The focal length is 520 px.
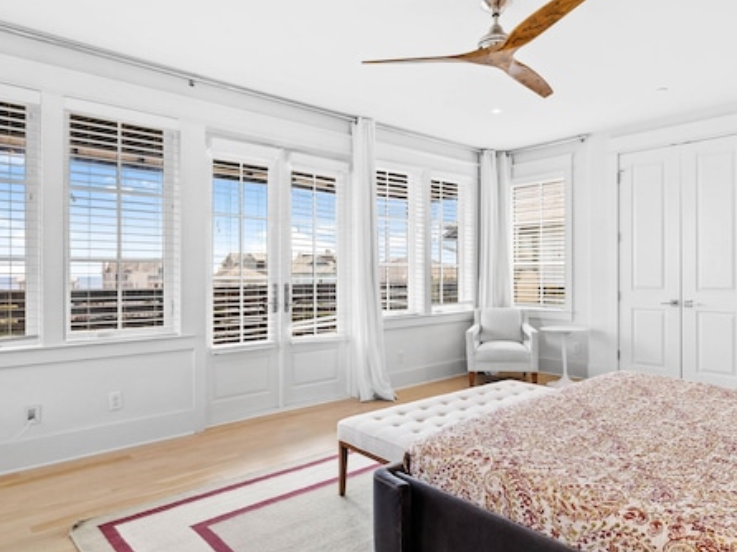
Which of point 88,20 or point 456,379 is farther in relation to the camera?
point 456,379

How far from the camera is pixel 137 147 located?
12.8 ft

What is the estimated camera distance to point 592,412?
7.66 ft

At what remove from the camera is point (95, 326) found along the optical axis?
147 inches

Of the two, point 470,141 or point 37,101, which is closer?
point 37,101

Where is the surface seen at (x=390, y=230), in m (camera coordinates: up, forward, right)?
(0.48, 5.47, 0.25)

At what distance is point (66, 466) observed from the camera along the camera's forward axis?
3.45m

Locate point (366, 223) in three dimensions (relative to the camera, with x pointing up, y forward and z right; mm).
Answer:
(493, 4926, -6)

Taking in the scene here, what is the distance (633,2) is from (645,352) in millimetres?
3394

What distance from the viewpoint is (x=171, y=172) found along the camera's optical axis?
13.3 feet

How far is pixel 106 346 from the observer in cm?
370

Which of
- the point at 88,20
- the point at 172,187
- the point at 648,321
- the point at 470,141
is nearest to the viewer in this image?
the point at 88,20

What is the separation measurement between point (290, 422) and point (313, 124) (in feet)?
8.55

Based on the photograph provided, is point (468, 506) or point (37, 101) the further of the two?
point (37, 101)

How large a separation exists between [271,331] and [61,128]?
2122 mm

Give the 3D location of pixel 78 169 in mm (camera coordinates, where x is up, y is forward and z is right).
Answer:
(715, 3674, -1926)

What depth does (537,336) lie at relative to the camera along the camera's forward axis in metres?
5.44

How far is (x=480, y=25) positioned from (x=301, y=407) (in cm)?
340

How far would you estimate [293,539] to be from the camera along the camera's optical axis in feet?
7.93

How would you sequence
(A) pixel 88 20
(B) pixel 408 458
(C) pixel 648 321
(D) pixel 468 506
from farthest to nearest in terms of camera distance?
(C) pixel 648 321 → (A) pixel 88 20 → (B) pixel 408 458 → (D) pixel 468 506

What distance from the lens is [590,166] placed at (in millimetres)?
5354

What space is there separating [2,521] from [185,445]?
3.86 ft

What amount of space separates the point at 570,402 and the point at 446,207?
3760mm
